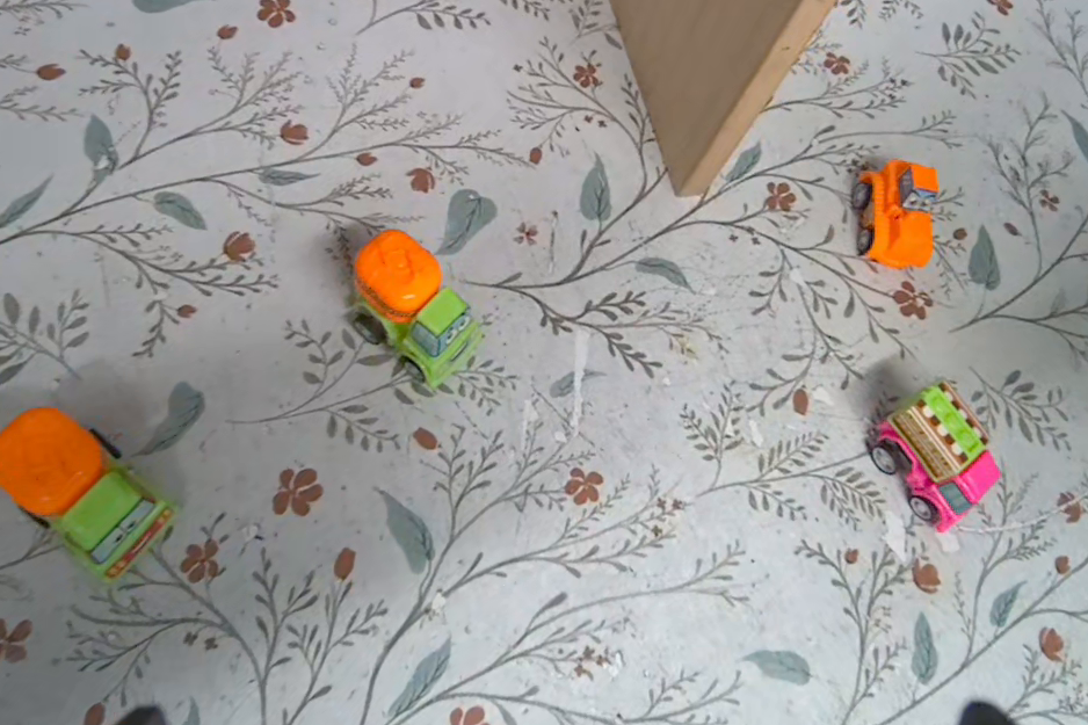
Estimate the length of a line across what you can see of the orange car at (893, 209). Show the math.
Actual size ≈ 4.5 cm
Edge pixels: (889, 265), (897, 161)
Size in the image = sqrt((897 - 889)^2 + (265 - 161)^2) = 104 px
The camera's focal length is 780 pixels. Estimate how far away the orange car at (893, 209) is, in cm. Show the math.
Depth = focal length * actual size / size in the image = 780 * 4.5 / 104 = 33.8 cm
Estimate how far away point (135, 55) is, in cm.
32.7
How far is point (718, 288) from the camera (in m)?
0.344
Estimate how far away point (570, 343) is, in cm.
32.0
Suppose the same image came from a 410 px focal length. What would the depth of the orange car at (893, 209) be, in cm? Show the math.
Depth = focal length * actual size / size in the image = 410 * 4.5 / 104 = 17.7 cm
